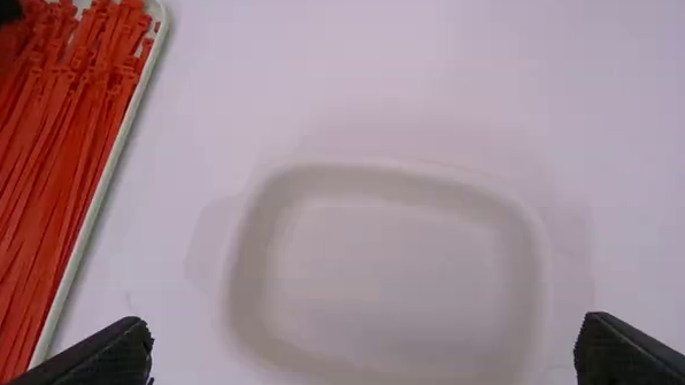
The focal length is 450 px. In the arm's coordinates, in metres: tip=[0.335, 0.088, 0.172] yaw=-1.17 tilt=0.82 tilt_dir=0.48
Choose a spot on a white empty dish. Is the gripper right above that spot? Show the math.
White empty dish: at (386, 286)
Spot straight below the gripper: (396, 343)
Error right in the image ≈ -0.006 m
Error up in the image ≈ 0.035 m
Image right, in the arm's axes = (cos(yaw), sin(yaw)) = (cos(-1.17), sin(-1.17)) = (0.390, -0.921)
Image up, in the arm's axes = (-sin(yaw), cos(yaw)) = (0.921, 0.390)
Move = error right * image right + error up * image up = -0.006 * (0.390, -0.921) + 0.035 * (0.921, 0.390) = (0.030, 0.019) m
New position = tip + move = (0.335, 0.088) + (0.030, 0.019) = (0.365, 0.107) m
Distance to move = sqrt(0.030^2 + 0.019^2) = 0.036 m
Lined up (within 0.02 m)? 0.036 >= 0.02, so no
